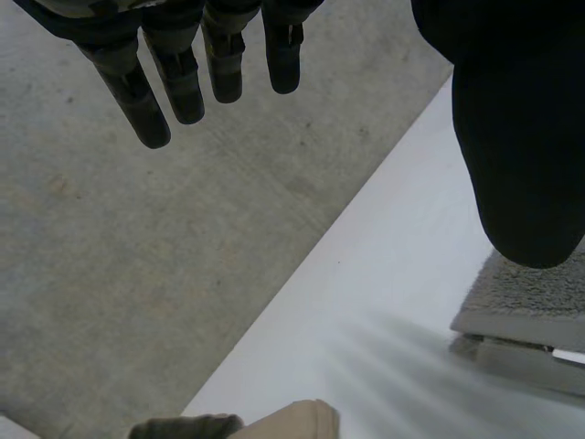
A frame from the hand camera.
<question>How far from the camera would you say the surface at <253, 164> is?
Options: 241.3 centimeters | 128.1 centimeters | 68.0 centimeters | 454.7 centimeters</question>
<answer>68.0 centimeters</answer>
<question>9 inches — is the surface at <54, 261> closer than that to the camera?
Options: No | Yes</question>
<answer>No</answer>
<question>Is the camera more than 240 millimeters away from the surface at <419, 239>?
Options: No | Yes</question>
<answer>Yes</answer>
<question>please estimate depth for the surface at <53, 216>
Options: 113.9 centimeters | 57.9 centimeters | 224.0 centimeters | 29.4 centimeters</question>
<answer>57.9 centimeters</answer>
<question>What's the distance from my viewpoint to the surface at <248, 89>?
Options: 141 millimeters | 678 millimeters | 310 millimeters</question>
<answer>678 millimeters</answer>
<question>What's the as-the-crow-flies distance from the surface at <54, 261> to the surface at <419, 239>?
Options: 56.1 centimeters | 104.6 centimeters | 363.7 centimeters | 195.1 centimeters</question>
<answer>56.1 centimeters</answer>
